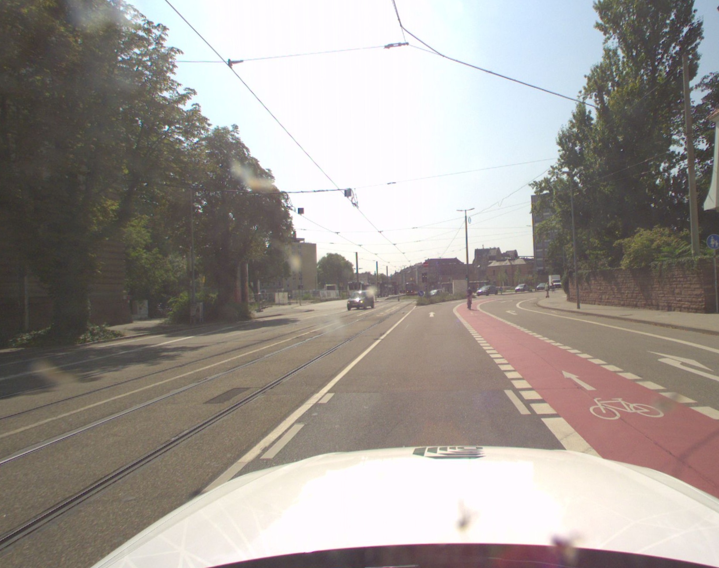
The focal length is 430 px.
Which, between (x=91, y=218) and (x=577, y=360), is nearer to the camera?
(x=577, y=360)

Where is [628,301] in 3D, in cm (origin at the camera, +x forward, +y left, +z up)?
(2227, -1560, -101)

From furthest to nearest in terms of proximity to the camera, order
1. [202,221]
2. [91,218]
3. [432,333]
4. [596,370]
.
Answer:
[202,221] → [91,218] → [432,333] → [596,370]

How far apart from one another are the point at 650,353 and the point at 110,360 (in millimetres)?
13338

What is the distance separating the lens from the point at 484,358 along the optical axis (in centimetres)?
876

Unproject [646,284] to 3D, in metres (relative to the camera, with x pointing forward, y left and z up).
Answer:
(20.14, -15.15, -0.01)

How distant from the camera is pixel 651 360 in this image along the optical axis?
24.4ft

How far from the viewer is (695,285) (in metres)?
15.9

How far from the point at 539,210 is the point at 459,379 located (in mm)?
45428

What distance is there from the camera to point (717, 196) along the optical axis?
14.9 meters

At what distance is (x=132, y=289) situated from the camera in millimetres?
37683

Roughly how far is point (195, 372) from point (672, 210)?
83.3 ft

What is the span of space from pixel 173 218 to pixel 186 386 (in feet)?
75.7

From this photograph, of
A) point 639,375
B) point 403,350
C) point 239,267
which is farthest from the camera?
point 239,267

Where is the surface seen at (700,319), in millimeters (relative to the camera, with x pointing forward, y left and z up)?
(13695, -12599, -1288)

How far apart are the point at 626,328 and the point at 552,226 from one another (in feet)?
127

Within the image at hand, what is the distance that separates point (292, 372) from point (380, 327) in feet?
33.2

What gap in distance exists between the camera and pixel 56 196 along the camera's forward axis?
59.1 ft

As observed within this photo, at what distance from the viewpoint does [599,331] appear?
12817mm

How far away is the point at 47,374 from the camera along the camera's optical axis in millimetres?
10655

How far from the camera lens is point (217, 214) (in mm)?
30015

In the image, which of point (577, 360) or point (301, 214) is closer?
point (577, 360)

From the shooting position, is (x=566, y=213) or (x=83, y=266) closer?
(x=83, y=266)
